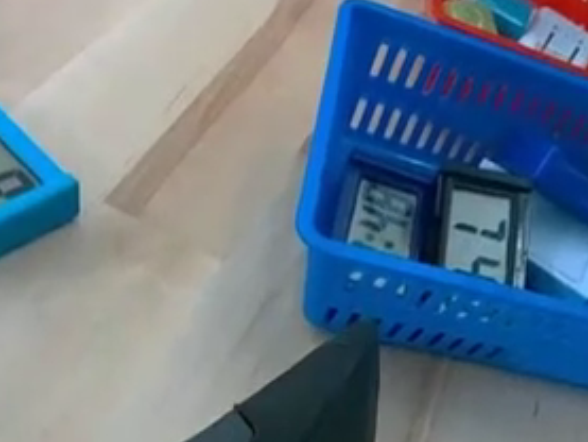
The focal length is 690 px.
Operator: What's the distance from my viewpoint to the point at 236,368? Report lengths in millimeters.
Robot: 213 millimeters or so.
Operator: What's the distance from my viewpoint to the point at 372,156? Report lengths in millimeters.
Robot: 257 millimeters or so.
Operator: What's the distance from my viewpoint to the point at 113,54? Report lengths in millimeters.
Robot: 281 millimeters or so.
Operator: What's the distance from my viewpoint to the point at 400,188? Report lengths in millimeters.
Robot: 254 millimeters or so.
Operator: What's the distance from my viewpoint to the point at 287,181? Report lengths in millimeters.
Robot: 263 millimeters or so.
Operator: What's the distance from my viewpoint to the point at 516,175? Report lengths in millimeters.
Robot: 251 millimeters or so.
